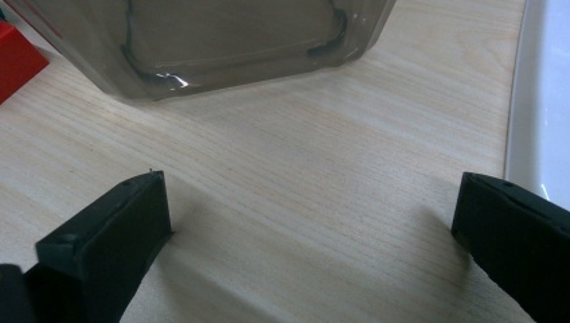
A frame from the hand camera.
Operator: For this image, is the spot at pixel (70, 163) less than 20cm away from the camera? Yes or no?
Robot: Yes.
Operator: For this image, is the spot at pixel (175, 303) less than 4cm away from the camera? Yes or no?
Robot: No.
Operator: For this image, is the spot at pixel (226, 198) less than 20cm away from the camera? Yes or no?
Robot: Yes.
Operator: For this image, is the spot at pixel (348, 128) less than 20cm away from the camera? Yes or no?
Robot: Yes.
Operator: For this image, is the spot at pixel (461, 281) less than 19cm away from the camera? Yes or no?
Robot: Yes.
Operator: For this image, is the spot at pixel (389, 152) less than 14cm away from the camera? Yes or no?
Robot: Yes.
